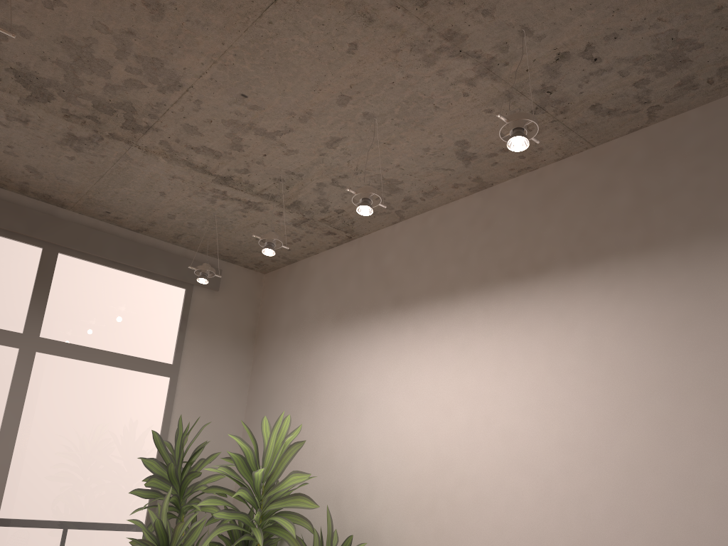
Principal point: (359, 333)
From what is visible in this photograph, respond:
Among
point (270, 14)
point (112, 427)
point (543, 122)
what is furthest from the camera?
point (112, 427)

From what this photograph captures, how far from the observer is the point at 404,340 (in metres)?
3.68

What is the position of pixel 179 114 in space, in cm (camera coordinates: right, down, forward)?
(-86, -106, 302)

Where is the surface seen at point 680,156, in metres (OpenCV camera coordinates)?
(1.33, -0.73, 2.59)

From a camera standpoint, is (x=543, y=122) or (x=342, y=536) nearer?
(x=543, y=122)

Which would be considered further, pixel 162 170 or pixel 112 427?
pixel 112 427

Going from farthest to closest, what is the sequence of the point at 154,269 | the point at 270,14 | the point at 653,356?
the point at 154,269 > the point at 653,356 > the point at 270,14

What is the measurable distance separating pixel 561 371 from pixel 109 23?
2.35 m

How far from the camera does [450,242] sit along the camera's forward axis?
3.56 meters

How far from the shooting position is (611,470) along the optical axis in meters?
2.51

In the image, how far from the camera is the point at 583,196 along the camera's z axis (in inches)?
115

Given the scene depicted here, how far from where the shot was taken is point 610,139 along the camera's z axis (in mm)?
2863

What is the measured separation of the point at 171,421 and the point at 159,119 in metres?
2.32

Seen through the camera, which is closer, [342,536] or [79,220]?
[342,536]

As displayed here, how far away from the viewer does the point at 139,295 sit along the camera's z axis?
4.56 metres

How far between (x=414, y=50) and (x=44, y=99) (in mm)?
1820

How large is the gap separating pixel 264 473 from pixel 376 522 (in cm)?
73

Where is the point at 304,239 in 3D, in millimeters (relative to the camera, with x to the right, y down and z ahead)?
(-386, -663, 4426)

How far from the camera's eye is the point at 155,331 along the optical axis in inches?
181

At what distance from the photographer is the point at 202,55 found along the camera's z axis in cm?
258

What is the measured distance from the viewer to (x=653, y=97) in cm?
254

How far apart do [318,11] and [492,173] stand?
1.35m

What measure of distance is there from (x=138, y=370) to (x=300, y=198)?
1772 millimetres
